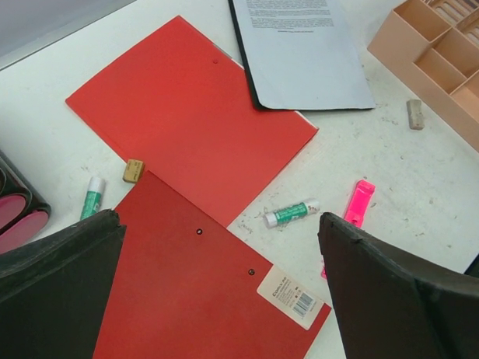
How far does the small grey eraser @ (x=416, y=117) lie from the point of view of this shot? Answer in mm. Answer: It's 566 mm away.
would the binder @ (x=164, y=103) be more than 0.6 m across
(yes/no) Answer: no
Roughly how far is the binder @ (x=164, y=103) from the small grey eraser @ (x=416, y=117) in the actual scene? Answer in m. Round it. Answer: That's roughly 0.42 m.
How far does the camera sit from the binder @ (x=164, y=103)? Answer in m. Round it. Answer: Depth: 0.53 m.
